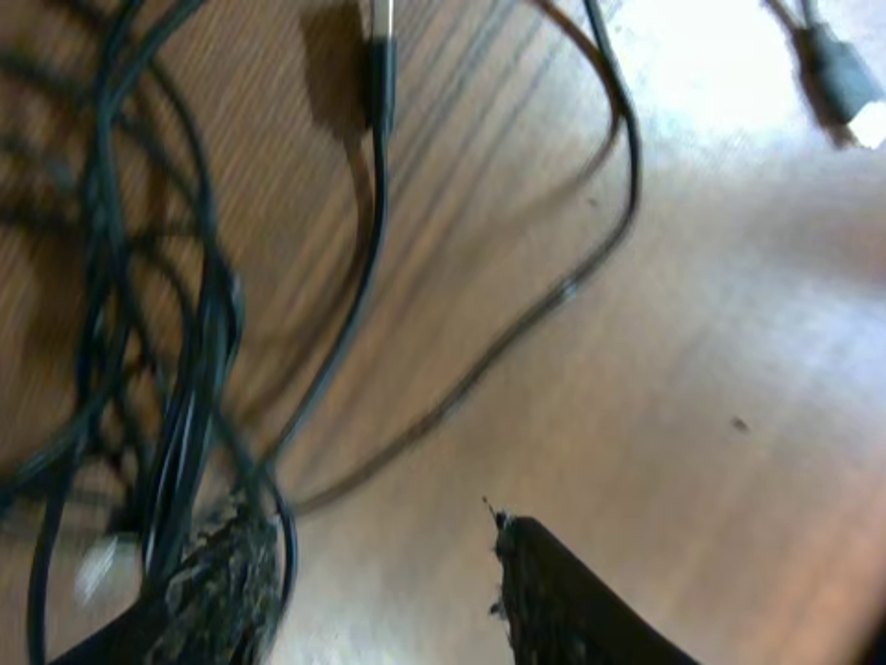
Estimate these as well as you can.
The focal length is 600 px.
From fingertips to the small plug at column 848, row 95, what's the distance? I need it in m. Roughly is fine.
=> 0.23 meters
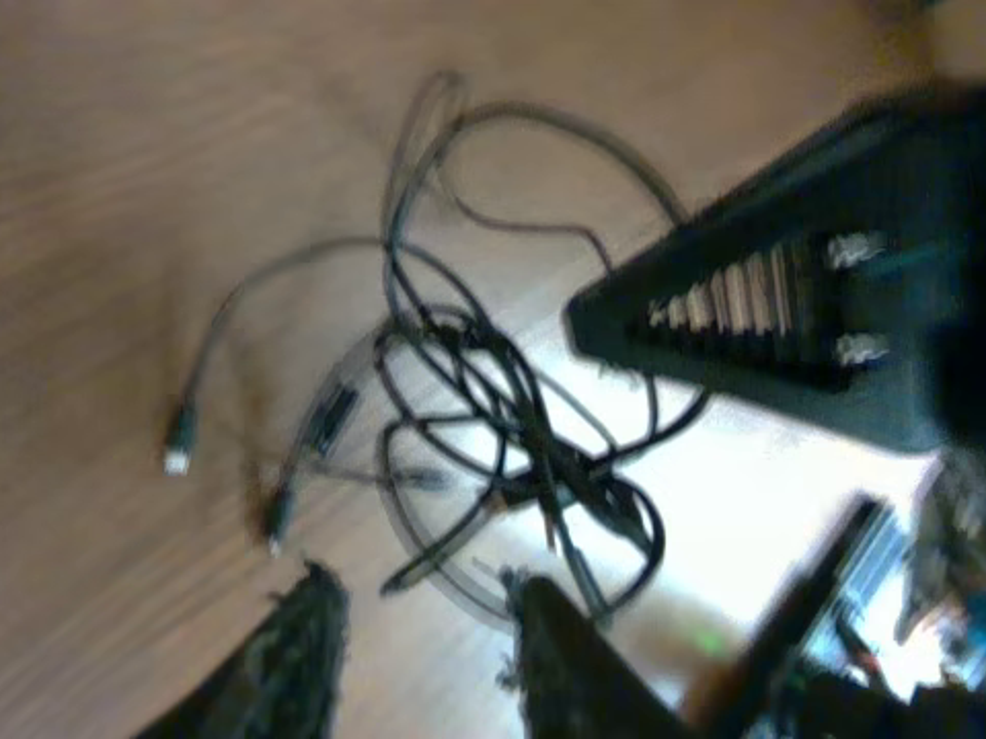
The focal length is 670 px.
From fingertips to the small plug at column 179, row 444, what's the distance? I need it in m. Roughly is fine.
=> 0.22 meters
